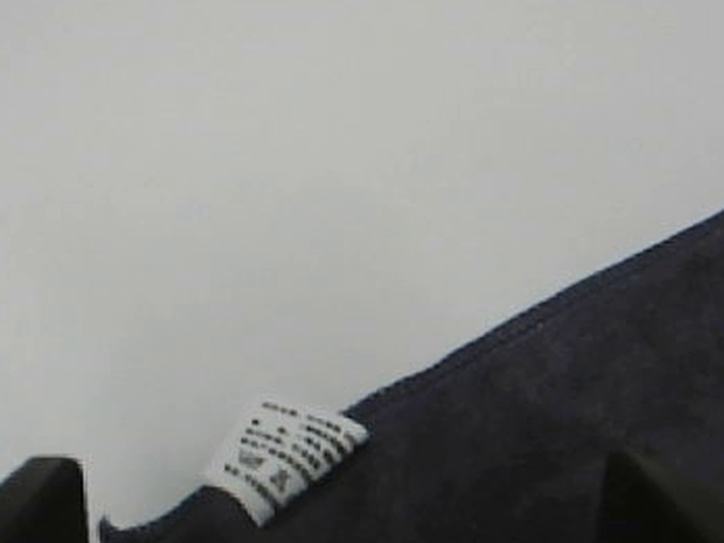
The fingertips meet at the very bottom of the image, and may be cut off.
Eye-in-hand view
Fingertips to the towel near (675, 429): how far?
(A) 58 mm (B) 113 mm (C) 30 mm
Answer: B
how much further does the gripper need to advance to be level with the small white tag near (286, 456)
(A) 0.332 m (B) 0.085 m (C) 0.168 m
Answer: B
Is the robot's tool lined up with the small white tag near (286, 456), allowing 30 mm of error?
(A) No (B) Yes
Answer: A
